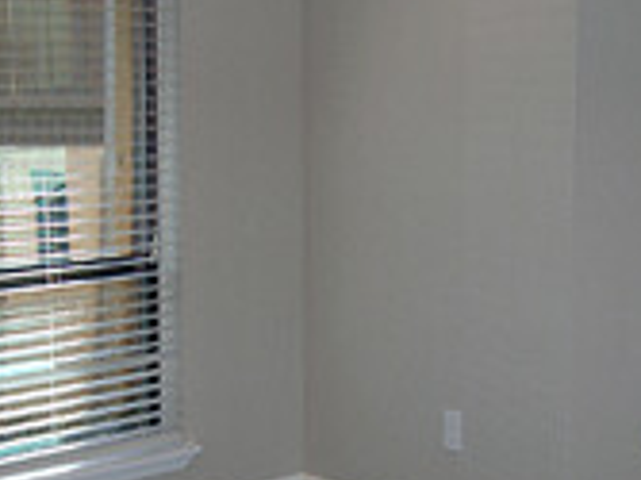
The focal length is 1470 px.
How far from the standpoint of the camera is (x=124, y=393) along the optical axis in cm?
456

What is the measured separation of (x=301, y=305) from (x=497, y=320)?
867 mm

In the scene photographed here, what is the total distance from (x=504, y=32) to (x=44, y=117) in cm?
135

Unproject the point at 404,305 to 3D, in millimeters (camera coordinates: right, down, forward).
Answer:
(269, 206, 4597)

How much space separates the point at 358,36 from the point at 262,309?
3.09ft

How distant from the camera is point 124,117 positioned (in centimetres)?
448

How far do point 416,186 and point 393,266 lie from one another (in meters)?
0.28

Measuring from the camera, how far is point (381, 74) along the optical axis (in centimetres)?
460

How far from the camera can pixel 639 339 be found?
432 centimetres

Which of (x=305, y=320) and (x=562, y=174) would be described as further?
(x=305, y=320)

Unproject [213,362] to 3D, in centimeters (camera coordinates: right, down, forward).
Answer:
(-34, 40, 473)

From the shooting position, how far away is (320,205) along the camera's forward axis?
486 centimetres

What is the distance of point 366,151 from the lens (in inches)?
184

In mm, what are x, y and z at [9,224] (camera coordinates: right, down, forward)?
(-879, -40, 4248)

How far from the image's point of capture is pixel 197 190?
15.2 feet

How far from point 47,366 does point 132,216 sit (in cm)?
53

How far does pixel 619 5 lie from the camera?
4153mm

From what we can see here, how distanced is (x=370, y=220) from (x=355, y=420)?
67cm

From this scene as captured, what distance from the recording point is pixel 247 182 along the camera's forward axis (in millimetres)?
4761

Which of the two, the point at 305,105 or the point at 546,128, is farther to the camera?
the point at 305,105
